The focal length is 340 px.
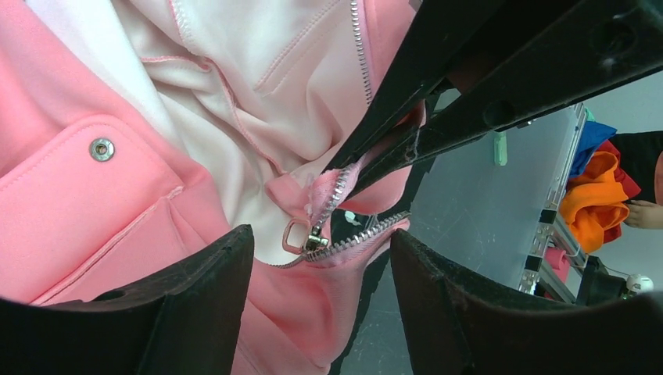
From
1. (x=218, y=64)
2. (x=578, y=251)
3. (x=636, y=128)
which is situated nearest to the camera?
(x=218, y=64)

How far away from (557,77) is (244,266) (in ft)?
0.377

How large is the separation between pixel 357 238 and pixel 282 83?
0.648ft

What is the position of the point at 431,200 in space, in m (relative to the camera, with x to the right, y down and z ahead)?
(0.150, 0.013, 0.479)

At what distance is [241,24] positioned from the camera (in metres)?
0.255

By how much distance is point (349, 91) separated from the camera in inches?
11.72

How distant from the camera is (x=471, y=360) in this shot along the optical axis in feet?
0.212

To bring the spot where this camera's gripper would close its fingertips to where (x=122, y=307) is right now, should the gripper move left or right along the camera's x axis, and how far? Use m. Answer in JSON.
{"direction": "left", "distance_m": 0.032}

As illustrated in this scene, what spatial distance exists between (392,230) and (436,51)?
69 mm

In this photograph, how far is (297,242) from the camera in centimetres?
34.3

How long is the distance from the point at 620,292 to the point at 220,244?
102.8cm

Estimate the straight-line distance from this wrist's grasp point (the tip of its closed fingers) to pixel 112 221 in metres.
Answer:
0.137

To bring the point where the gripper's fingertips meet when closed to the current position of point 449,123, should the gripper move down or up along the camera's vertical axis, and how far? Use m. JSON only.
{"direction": "up", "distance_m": 0.040}

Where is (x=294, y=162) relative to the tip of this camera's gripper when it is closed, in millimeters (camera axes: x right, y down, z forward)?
(-27, -44, 170)

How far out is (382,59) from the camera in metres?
0.139

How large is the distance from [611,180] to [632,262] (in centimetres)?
28.3

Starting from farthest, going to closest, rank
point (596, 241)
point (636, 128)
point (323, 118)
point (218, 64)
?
point (636, 128), point (596, 241), point (323, 118), point (218, 64)

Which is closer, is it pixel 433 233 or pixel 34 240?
pixel 34 240

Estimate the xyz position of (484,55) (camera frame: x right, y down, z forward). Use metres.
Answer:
(0.049, -0.041, 0.102)

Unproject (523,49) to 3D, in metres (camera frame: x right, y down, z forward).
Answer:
(0.052, -0.037, 0.088)

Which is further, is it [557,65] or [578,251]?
[578,251]

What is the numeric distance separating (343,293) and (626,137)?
139.3cm

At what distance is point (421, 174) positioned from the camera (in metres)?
0.463

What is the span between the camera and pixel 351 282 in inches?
5.52

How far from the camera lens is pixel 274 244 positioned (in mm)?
329

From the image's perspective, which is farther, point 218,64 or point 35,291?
point 218,64

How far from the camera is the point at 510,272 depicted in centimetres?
65.0
